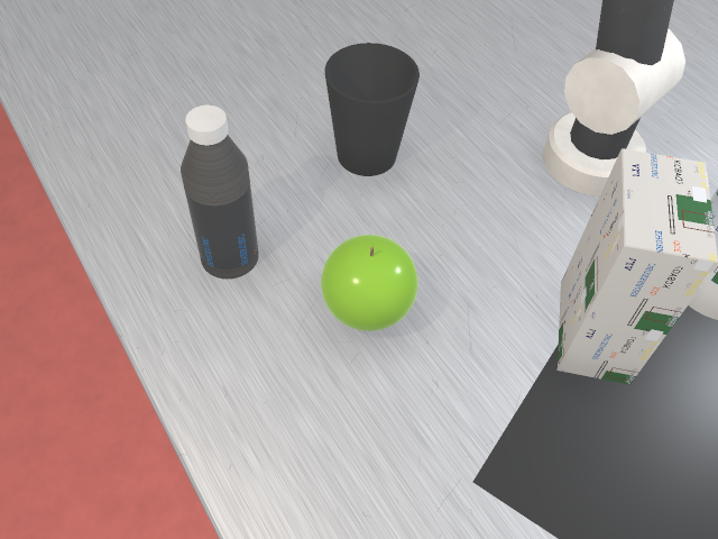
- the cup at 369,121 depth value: 26.0 inches.
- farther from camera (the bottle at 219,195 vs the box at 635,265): The bottle.
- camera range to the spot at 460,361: 23.8 inches.
